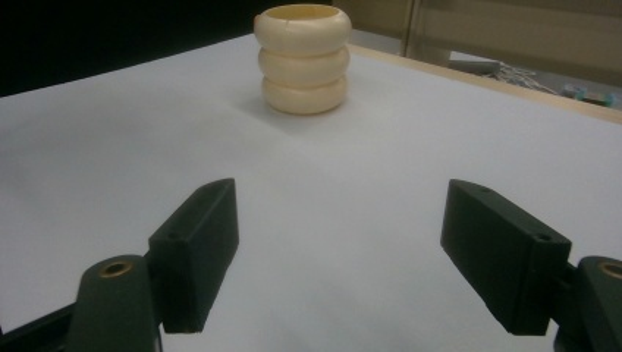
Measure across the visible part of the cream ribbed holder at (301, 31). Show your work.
Real size: about 9.5 cm
Opposite edges: (258, 59), (348, 59)
Size in the image = 348 - 258 = 90 px
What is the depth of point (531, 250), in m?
0.068
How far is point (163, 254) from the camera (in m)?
0.067
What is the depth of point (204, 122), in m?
0.348
